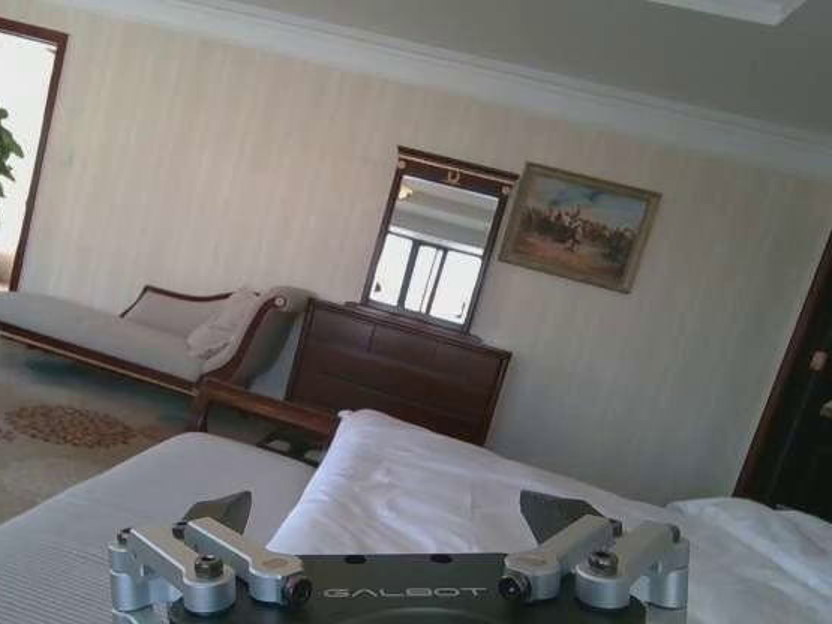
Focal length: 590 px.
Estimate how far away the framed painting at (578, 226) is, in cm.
345.8
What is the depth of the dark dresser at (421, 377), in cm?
328.3
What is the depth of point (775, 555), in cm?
145.8
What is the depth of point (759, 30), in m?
2.521
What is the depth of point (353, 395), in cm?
334.3
